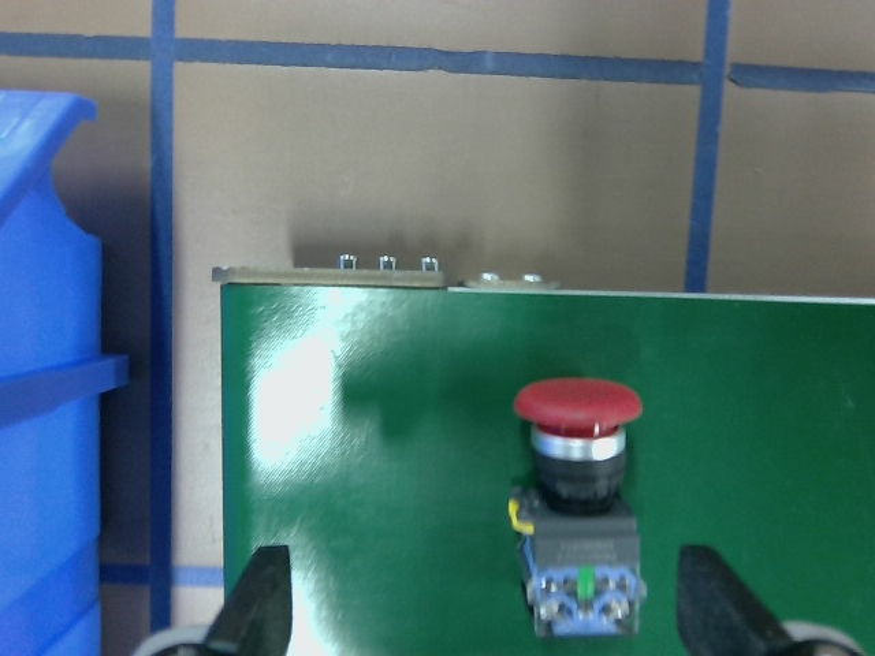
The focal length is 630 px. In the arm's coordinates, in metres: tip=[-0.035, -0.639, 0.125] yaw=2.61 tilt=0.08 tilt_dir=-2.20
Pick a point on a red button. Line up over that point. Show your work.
Red button: pixel (569, 406)
Where the gripper would land: (476, 484)
Gap right in the image ≈ 0.031 m
Gap up in the image ≈ 0.030 m
Image right, in the arm's axes = (cos(yaw), sin(yaw)) = (cos(2.61), sin(2.61)) = (-0.862, 0.507)
Image up, in the arm's axes = (-sin(yaw), cos(yaw)) = (-0.507, -0.862)
Move = gap right × image right + gap up × image up = 0.031 × (-0.862, 0.507) + 0.030 × (-0.507, -0.862) = (-0.042, -0.010) m
Goal = tip + move = (-0.035, -0.639) + (-0.042, -0.010) = (-0.077, -0.649) m
Distance to move = √((-0.042)² + (-0.010)²) = 0.043 m
Already lined up (within 0.02 m)? 0.043 ≥ 0.02, so no
